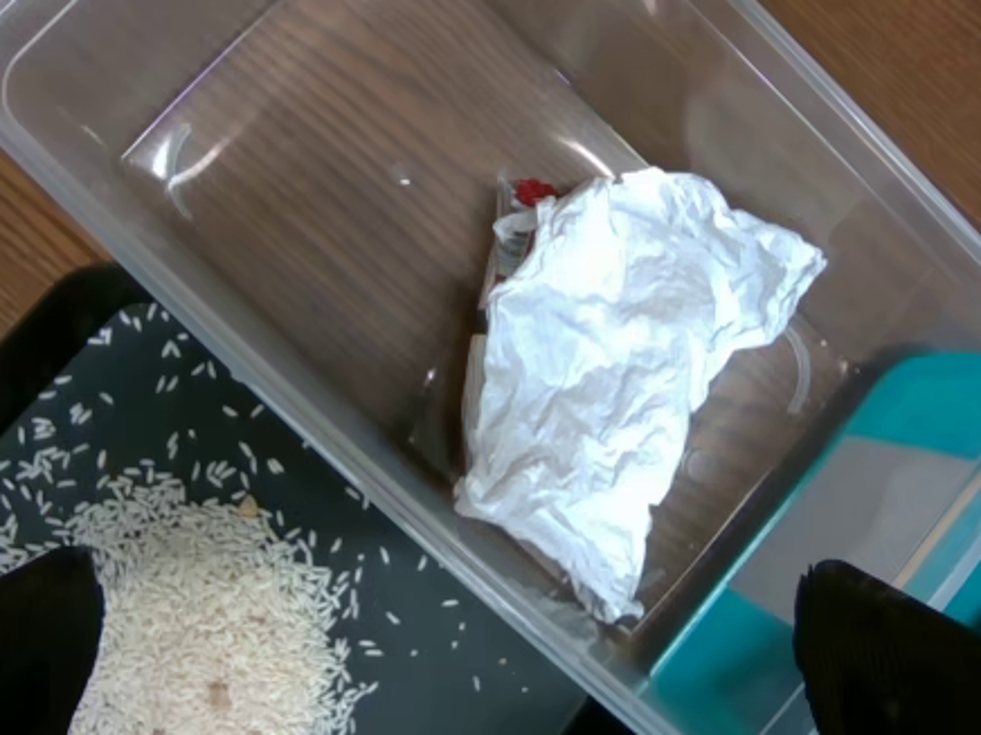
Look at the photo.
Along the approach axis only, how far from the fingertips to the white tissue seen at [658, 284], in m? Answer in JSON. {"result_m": 0.18}
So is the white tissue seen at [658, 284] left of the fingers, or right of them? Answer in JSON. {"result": "right"}
